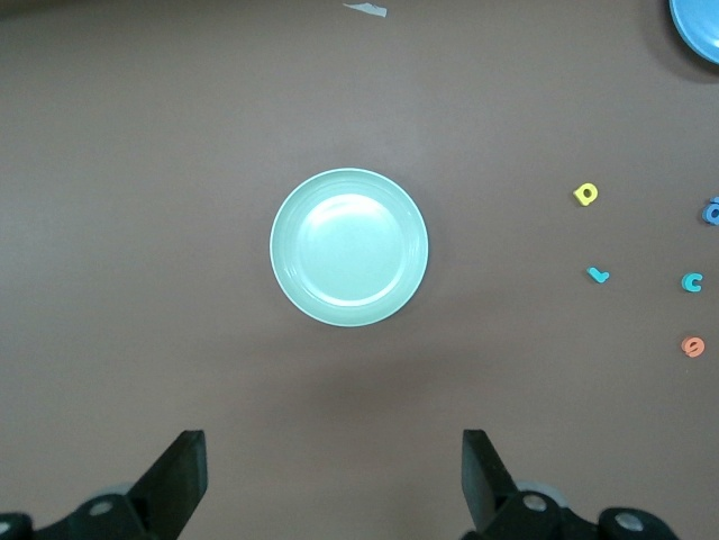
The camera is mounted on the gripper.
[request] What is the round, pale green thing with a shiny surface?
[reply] A plate
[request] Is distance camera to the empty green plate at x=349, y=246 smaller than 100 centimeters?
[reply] Yes
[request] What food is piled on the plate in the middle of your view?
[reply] None, that plate is empty.
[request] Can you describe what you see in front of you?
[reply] A pale green plate sits near the middle of a plain grey-brown surface, with several small colourful letter-shaped pieces off to the right. Part of a blue round object shows in the top right corner, and a scrap of something white lies near the top edge. Two dark gripper fingers reach in from the bottom.
